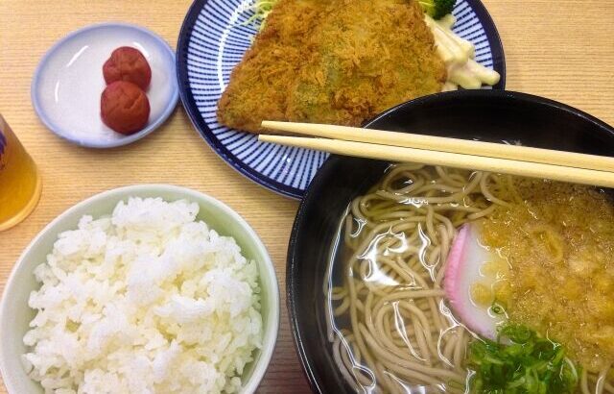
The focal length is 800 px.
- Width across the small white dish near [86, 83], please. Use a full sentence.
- To fit around the small white dish near [86, 83], the fingers should spread 0.094 metres.
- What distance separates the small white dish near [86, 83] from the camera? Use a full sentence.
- Seen from the camera, the small white dish near [86, 83] lies at a depth of 0.511 metres.
